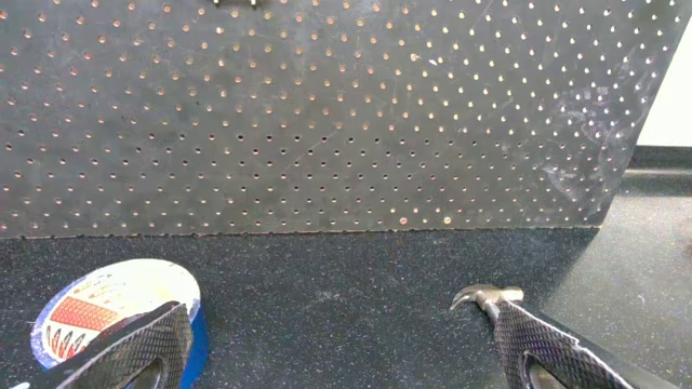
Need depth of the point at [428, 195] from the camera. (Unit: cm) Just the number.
37.4
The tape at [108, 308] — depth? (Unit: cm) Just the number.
25.4
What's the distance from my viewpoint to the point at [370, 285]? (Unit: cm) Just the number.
31.8
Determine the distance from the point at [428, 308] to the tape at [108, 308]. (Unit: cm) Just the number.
24.6
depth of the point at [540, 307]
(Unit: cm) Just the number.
30.9
